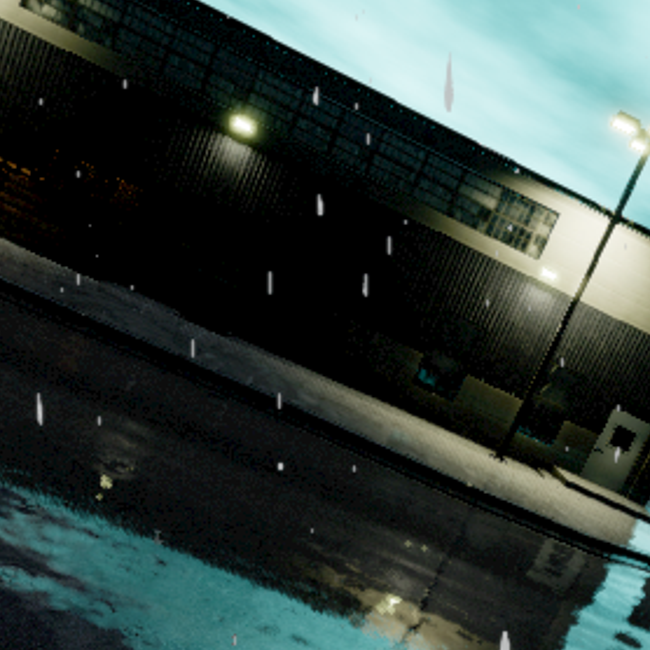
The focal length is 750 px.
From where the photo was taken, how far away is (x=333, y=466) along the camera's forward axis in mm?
13093

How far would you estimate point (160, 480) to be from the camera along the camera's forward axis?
357 inches

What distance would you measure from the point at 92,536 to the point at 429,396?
17424 millimetres

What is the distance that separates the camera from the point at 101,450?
9335 millimetres

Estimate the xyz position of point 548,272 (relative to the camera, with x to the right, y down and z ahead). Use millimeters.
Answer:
(6849, -1524, 22848)

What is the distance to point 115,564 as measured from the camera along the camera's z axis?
6557 millimetres

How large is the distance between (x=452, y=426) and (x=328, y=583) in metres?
16.1

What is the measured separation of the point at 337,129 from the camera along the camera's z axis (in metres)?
23.8

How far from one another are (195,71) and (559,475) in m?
15.8

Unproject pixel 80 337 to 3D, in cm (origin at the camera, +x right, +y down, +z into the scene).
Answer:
(-442, 40, 1498)

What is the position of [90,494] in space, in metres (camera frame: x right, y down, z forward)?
(-2.36, 1.78, 7.88)

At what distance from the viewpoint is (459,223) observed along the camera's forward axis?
2328 centimetres

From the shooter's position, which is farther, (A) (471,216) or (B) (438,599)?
(A) (471,216)

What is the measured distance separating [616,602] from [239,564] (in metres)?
7.80

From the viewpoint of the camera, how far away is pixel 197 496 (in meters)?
8.98

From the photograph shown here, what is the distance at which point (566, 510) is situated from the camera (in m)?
17.4

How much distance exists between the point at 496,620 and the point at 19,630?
19.0ft

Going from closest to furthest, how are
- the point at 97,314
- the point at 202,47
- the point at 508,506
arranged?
1. the point at 508,506
2. the point at 97,314
3. the point at 202,47

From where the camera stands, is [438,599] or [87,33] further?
[87,33]

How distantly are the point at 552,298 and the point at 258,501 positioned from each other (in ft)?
52.0

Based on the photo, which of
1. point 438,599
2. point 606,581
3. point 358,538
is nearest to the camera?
point 438,599

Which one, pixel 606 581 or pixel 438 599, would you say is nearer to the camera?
pixel 438 599

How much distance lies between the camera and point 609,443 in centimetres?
2308
